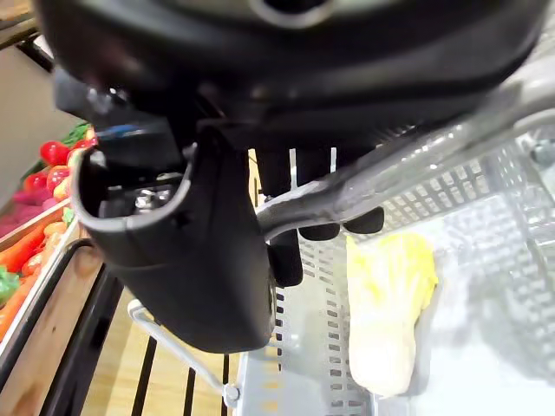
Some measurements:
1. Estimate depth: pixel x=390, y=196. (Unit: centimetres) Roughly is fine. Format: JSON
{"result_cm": 7}
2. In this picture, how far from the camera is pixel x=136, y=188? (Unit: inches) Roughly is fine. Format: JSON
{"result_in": 2}
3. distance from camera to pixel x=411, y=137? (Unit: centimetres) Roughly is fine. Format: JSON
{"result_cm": 6}
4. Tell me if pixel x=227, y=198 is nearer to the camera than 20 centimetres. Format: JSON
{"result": true}
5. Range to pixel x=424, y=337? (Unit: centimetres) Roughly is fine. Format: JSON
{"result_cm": 29}
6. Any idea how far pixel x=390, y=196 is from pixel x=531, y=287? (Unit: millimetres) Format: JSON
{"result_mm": 288}
